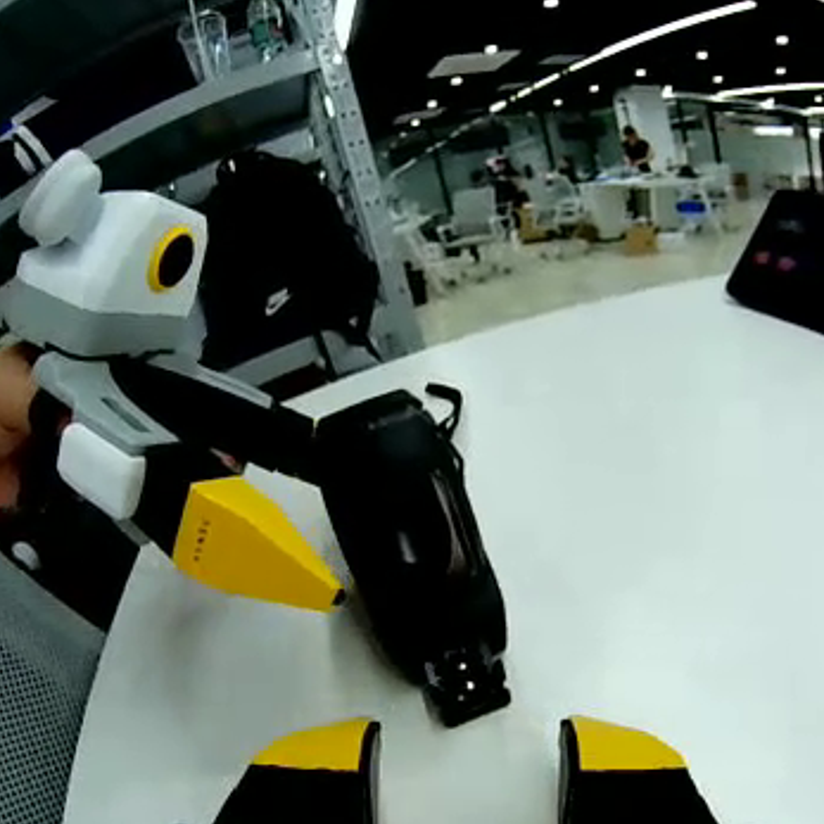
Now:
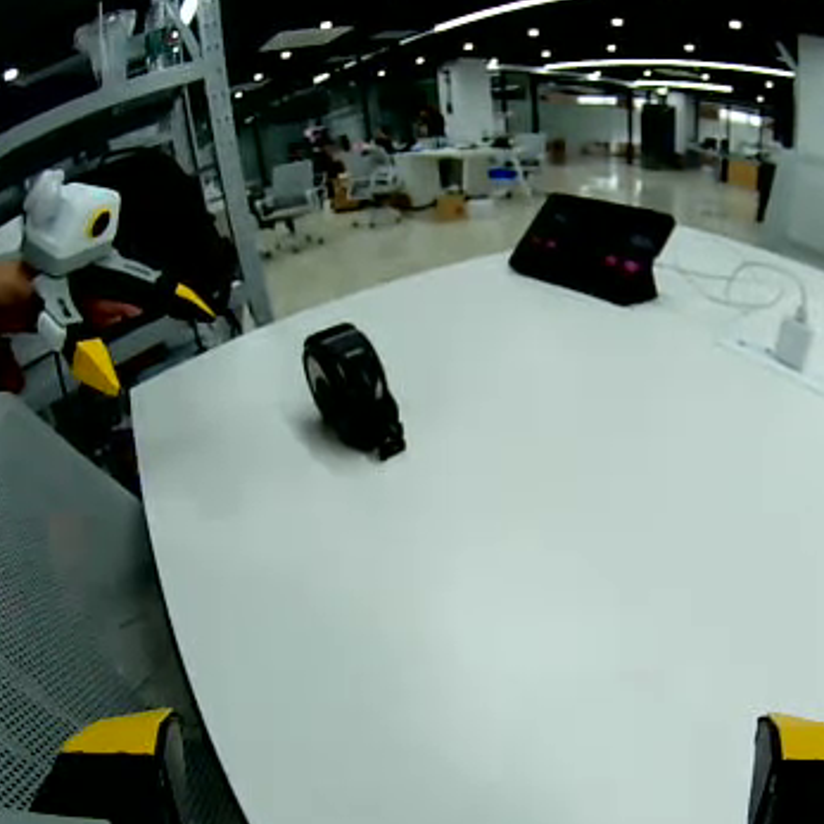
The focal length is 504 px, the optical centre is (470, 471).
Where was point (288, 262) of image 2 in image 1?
[472, 291]
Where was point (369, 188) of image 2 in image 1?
[554, 218]
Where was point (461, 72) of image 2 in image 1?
[637, 100]
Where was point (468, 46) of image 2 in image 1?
[640, 72]
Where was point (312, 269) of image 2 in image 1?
[497, 300]
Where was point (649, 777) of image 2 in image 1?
out of view
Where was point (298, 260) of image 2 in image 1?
[483, 289]
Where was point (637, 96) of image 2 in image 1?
[812, 125]
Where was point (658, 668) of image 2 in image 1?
out of view
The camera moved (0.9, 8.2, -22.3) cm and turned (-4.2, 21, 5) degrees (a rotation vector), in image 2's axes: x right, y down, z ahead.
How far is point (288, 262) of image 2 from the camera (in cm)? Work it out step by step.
Match in image 1: (472, 291)
Lens distortion: too large to triangulate
Depth ≈ 321.4 cm
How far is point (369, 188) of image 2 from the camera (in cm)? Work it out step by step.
Match in image 1: (554, 218)
Lens distortion: too large to triangulate
Depth ≈ 431.9 cm
